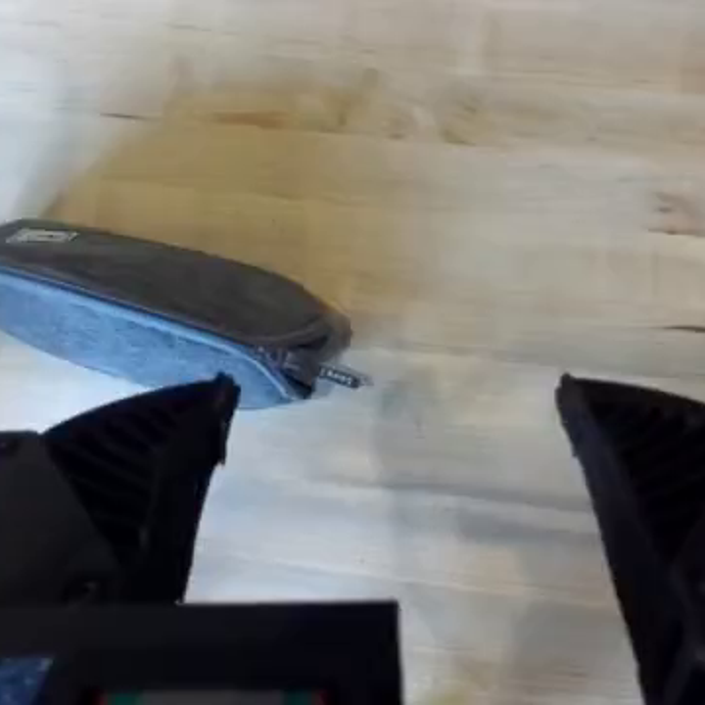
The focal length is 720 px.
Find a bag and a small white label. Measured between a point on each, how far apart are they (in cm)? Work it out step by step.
Bag: pixel (161, 314), depth ≈ 38.6 cm
Small white label: pixel (32, 235), depth ≈ 42.7 cm
Offset across the image ≈ 10.3 cm
Depth offset = 42.7 - 38.6 = 4.1 cm
Straight-line distance = √(offset across the image² + depth offset²) = √(10.3² + 4.1²) = 11.1 cm
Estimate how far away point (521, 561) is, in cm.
44.3
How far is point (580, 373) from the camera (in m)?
0.45
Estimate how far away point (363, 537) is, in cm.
45.2
